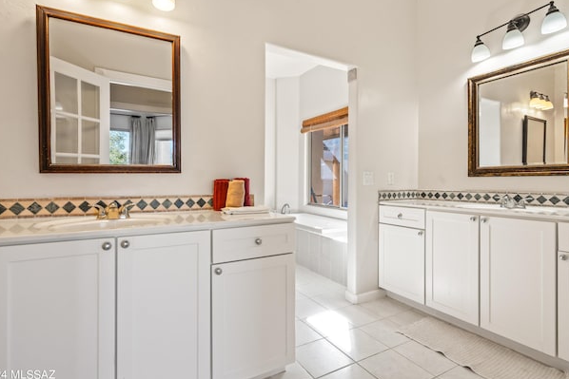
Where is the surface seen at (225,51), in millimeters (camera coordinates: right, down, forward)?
(-400, -923, 1887)

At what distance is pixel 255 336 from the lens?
1.47 metres

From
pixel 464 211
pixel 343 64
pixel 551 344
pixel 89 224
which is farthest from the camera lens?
pixel 343 64

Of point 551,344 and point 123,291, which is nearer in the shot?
point 123,291

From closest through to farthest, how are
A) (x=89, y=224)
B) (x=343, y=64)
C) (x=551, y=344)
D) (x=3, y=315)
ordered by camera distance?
1. (x=3, y=315)
2. (x=89, y=224)
3. (x=551, y=344)
4. (x=343, y=64)

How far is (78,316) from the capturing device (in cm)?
109

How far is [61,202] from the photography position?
147cm

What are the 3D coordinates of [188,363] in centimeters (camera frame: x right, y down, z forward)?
(-45, 81, 130)

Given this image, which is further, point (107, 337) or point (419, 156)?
point (419, 156)

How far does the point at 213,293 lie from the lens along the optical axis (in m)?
1.36

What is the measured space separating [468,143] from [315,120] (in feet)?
7.07

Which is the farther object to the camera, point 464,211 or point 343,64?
point 343,64

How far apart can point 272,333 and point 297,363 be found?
37 cm

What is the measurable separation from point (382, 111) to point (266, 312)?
6.79 feet

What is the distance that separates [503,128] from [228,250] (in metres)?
2.35

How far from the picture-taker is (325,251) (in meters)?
3.20

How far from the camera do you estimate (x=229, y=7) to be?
190 cm

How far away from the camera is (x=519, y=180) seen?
221cm

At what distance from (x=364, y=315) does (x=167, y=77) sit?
7.50 ft

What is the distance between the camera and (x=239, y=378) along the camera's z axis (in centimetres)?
143

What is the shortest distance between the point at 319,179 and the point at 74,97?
11.2 ft

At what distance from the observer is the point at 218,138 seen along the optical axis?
188 cm

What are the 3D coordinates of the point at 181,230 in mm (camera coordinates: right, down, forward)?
(-475, 188, 1283)
